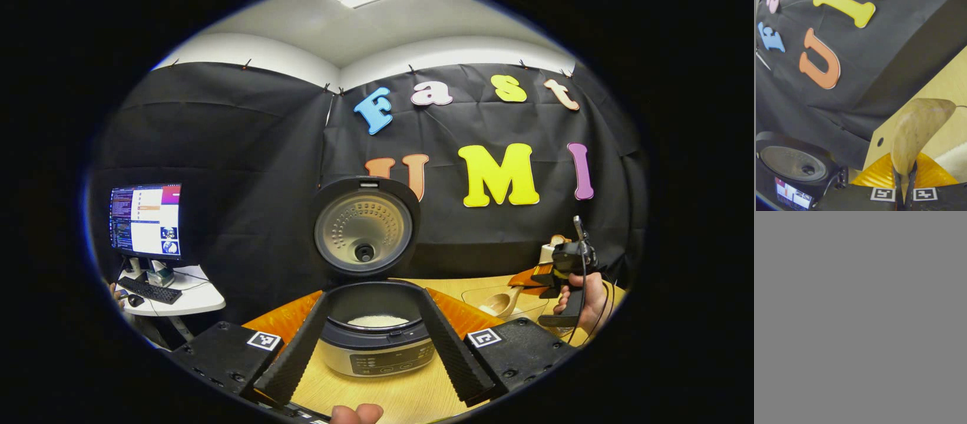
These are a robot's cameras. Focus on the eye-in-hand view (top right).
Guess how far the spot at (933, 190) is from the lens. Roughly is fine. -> 6 cm
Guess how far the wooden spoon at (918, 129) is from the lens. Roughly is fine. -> 9 cm
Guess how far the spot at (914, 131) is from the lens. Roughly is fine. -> 9 cm
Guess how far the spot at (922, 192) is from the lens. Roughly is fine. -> 6 cm
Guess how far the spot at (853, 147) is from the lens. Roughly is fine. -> 115 cm
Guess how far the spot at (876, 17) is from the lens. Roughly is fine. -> 41 cm
